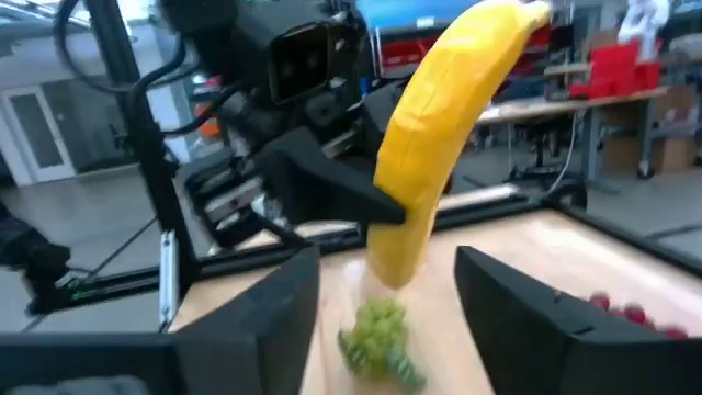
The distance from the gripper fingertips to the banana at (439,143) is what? 0.068 m
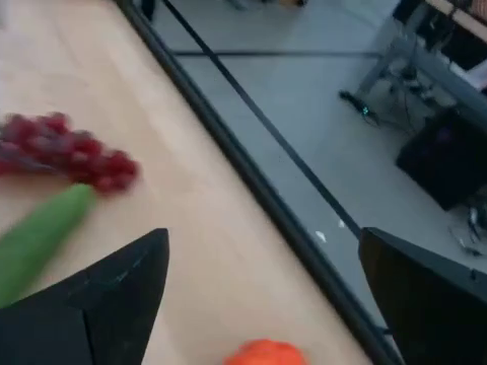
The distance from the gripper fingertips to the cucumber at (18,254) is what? 0.205 m
